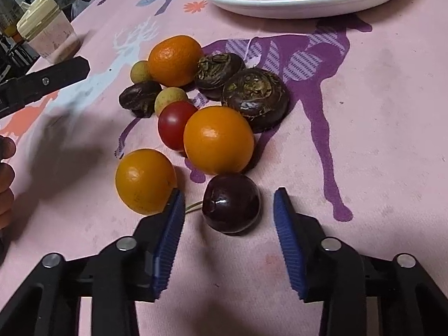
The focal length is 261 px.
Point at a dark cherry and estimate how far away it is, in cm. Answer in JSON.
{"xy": [231, 203], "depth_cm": 11.1}
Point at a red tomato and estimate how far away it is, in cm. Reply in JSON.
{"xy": [178, 123], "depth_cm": 15.2}
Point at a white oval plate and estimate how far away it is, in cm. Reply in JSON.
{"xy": [313, 8], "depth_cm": 17.2}
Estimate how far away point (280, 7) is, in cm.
17.8
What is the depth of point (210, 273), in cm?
11.4
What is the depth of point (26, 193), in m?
0.202
